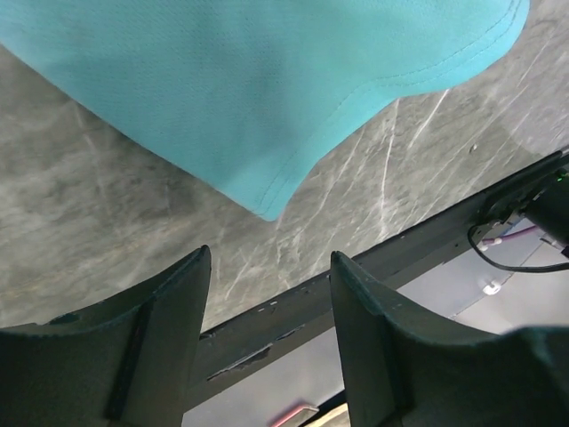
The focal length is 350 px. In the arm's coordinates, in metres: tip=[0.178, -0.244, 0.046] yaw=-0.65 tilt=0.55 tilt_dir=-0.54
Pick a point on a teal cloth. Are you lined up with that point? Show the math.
Teal cloth: pixel (240, 91)
Spot straight below the gripper: (231, 202)
Gap right in the image: about 0.008 m
Gap up in the image: about 0.059 m
Image right, in the arm's axes = (cos(yaw), sin(yaw)) = (cos(-0.65), sin(-0.65)) = (0.796, -0.605)
Image up, in the arm's axes = (-sin(yaw), cos(yaw)) = (0.605, 0.796)
Move = gap right * image right + gap up * image up = 0.008 * (0.796, -0.605) + 0.059 * (0.605, 0.796) = (0.042, 0.042) m
New position = tip + move = (0.178, -0.244) + (0.042, 0.042) = (0.220, -0.202) m
Distance to move = sqrt(0.042^2 + 0.042^2) = 0.059 m
Lined up (within 0.02 m)? 0.059 >= 0.02, so no
